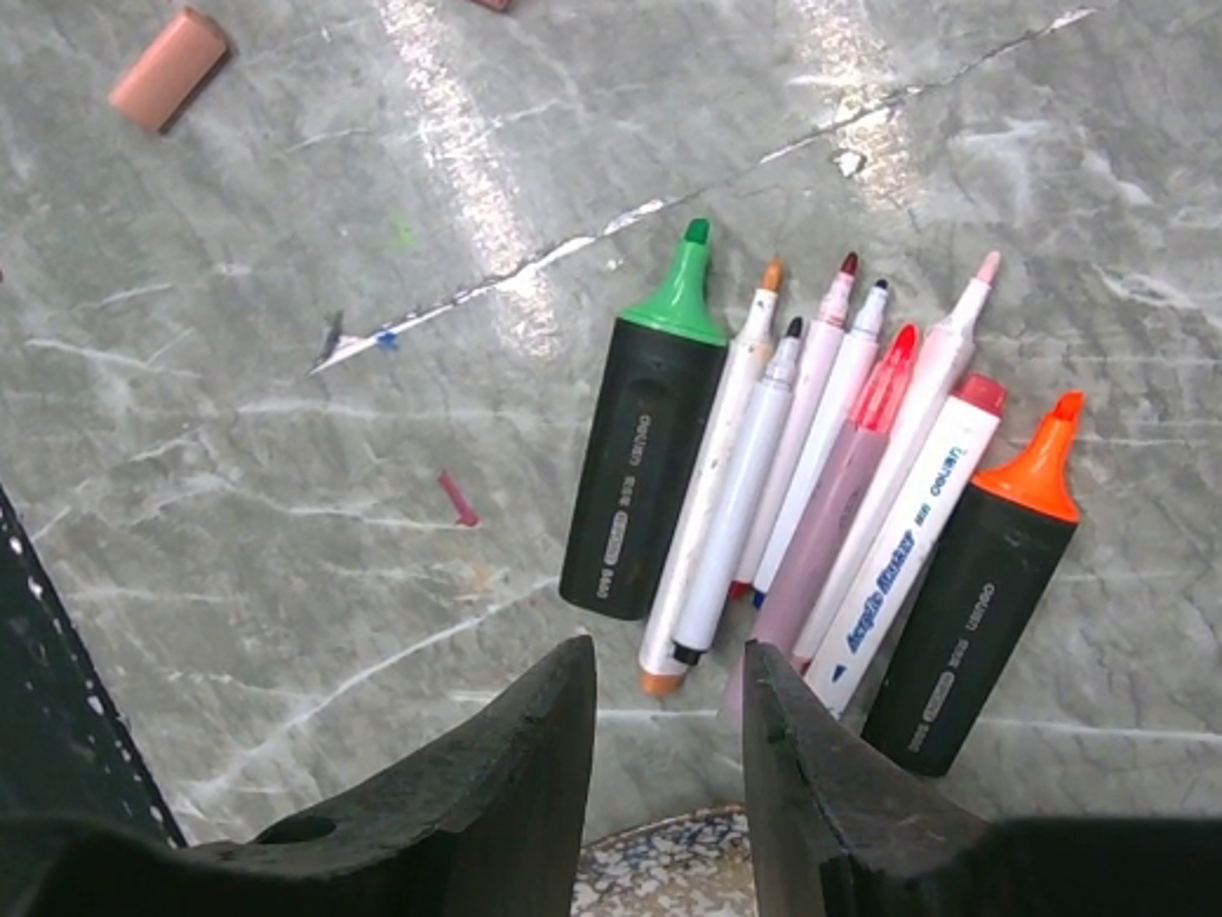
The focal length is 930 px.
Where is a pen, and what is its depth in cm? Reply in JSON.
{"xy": [769, 398], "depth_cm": 21.7}
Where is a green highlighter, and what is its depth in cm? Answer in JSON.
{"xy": [666, 358], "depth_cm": 21.6}
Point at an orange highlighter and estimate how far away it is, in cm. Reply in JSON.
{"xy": [1016, 516], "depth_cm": 21.2}
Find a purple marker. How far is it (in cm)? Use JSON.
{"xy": [858, 447], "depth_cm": 21.5}
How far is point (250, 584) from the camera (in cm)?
26.2
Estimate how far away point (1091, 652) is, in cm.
23.3
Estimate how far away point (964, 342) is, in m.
0.213
